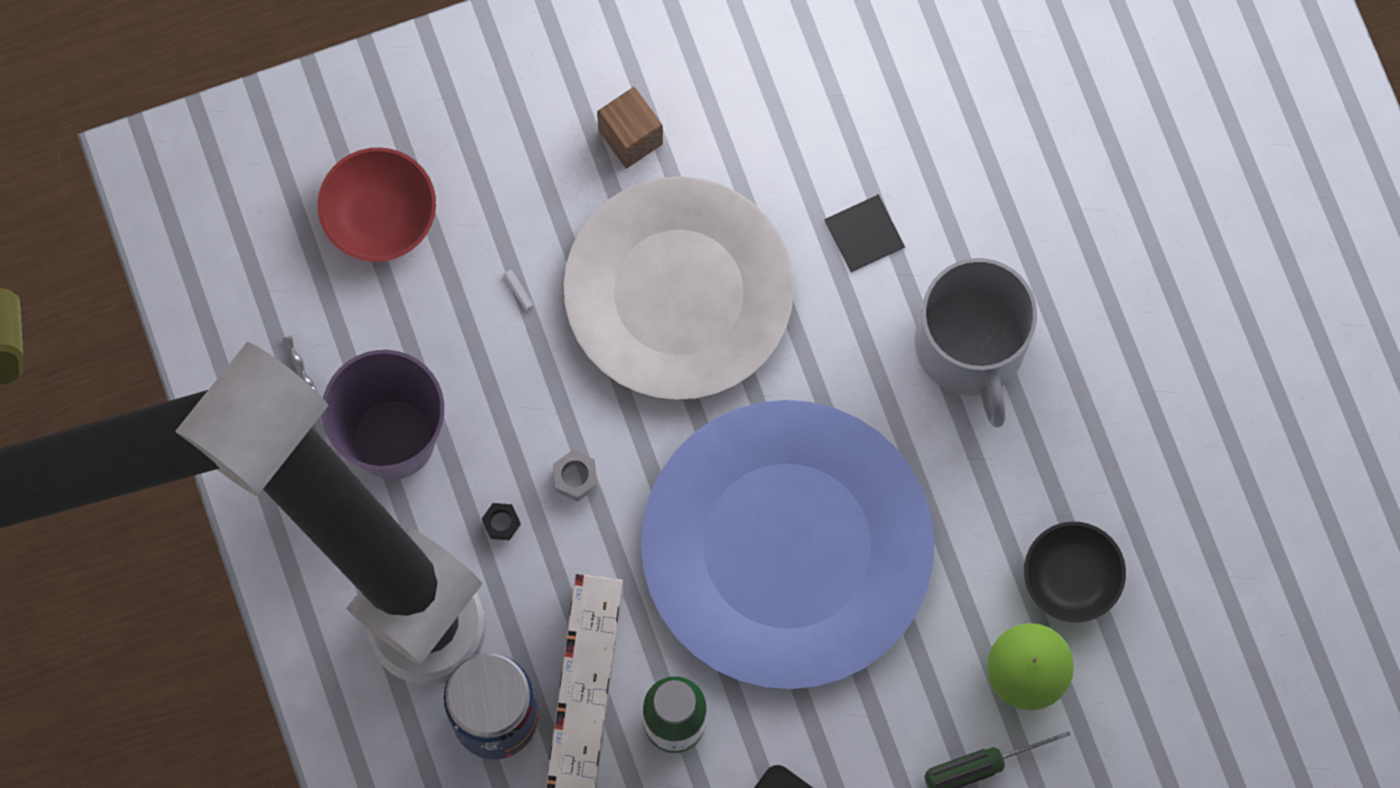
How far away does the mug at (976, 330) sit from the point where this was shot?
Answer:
About 2.83 metres.
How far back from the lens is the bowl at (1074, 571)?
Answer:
About 2.78 metres.
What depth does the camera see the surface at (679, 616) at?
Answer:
About 2.77 metres.
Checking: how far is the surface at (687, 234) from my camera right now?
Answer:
About 2.84 metres.
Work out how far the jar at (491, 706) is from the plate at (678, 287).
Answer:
About 0.39 metres.
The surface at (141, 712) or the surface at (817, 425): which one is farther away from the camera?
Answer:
The surface at (141, 712).
